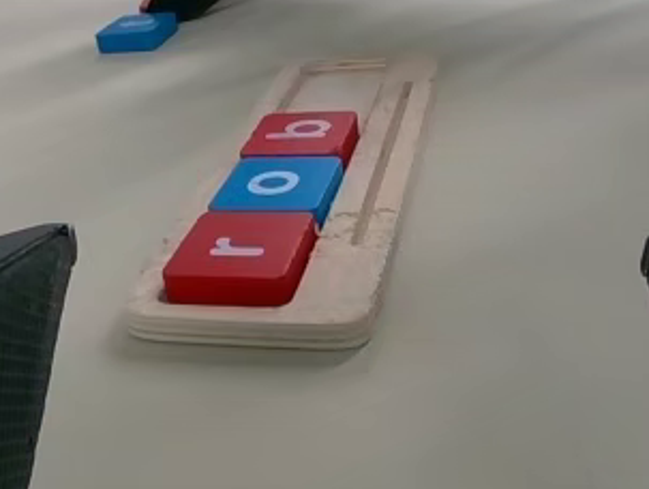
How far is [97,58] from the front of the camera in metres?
0.371

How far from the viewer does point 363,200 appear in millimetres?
218

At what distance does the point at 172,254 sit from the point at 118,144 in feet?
0.320

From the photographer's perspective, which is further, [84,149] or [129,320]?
[84,149]

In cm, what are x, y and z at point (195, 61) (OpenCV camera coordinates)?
(-5.4, -7.7, 35.0)

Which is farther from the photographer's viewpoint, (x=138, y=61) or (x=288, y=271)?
(x=138, y=61)

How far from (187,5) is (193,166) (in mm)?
156

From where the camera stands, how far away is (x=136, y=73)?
348mm

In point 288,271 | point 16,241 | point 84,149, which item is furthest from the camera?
point 84,149

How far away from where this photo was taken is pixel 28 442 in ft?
0.285

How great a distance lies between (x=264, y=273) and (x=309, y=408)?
34 millimetres

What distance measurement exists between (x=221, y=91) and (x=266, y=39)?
4.9 centimetres

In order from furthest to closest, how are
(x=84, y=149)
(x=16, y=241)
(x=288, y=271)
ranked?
(x=84, y=149), (x=288, y=271), (x=16, y=241)

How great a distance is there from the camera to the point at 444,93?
0.957 ft

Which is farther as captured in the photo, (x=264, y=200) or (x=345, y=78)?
(x=345, y=78)

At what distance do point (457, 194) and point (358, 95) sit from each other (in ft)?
0.225

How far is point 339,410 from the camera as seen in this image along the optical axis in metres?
0.165

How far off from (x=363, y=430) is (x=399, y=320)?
0.111 feet

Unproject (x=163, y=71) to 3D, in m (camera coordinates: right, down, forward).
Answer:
(-0.067, -0.072, 0.346)

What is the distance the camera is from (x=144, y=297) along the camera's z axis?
19.6 cm

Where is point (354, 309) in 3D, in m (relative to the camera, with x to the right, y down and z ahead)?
(0.006, 0.014, 0.180)

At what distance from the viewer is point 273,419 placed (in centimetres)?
16.5

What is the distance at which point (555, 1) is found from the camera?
1.140ft
